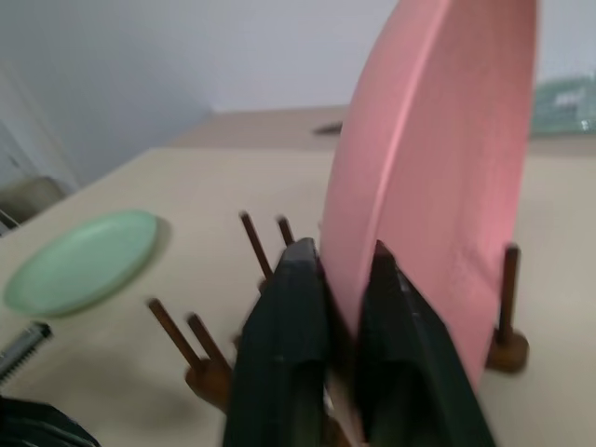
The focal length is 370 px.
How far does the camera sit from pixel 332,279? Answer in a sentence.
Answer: Pixel 332,279 sits about 2.7 inches away.
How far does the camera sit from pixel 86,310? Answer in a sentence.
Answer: Pixel 86,310 sits about 15.9 inches away.
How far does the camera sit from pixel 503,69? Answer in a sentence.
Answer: Pixel 503,69 sits about 6.5 inches away.
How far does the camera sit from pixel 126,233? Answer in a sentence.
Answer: Pixel 126,233 sits about 20.6 inches away.
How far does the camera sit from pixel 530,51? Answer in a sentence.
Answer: Pixel 530,51 sits about 6.5 inches away.
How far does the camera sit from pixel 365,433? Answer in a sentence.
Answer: Pixel 365,433 sits about 2.6 inches away.
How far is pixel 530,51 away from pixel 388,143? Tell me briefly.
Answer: Just about 6.0 inches.
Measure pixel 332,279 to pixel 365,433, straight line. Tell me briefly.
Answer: 1.1 inches or so.
